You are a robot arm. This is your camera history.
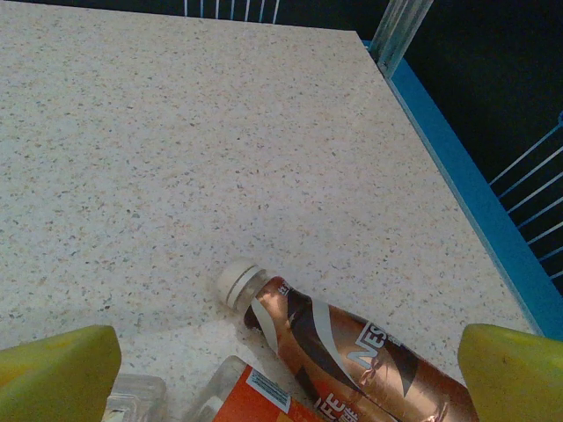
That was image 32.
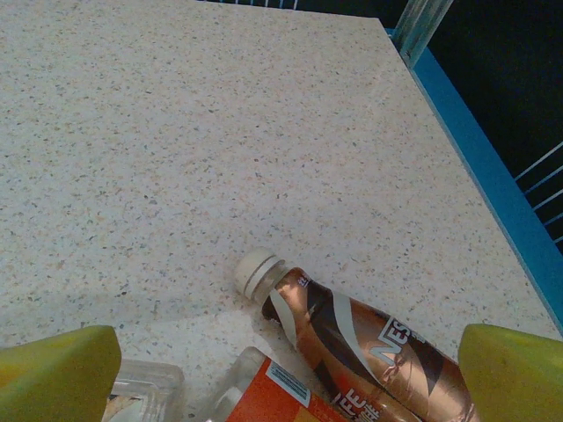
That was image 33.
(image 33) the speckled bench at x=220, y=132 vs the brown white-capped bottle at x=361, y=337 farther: speckled bench
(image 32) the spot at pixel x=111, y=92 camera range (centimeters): 32
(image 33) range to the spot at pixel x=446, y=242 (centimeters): 29
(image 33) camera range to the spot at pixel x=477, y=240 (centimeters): 30
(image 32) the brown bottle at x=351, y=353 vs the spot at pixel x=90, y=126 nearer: brown bottle at x=351, y=353
